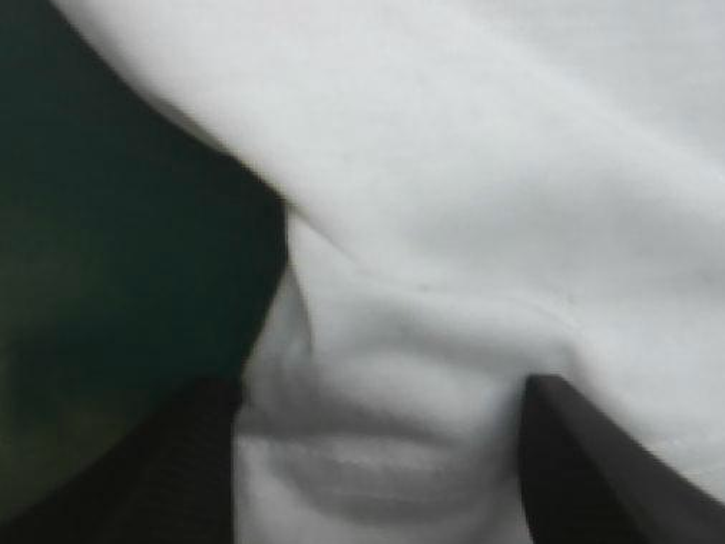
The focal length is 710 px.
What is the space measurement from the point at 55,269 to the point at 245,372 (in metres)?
0.035

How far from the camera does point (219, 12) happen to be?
4.04 inches

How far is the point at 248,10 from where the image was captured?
104 mm

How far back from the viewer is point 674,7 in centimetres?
11.7

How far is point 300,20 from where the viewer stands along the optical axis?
0.348 ft

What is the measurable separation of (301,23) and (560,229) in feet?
0.177

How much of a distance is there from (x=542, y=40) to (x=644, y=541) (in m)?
0.078

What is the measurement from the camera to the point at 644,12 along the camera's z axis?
0.117 meters

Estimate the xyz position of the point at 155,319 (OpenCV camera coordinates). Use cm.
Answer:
(-3.4, 0.8, 11.9)

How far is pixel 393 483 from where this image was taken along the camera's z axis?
4.89 inches

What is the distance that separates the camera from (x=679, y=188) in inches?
4.71

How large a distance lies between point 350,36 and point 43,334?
0.226ft

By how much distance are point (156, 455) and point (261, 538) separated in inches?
1.68

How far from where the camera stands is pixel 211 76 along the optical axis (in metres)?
0.103

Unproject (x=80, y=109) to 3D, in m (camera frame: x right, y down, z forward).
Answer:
(-0.044, -0.025, 0.111)

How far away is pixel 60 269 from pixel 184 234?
0.066 feet

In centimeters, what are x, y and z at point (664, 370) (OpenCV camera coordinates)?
(5.4, 1.8, 12.8)

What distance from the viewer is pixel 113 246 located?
4.55 inches
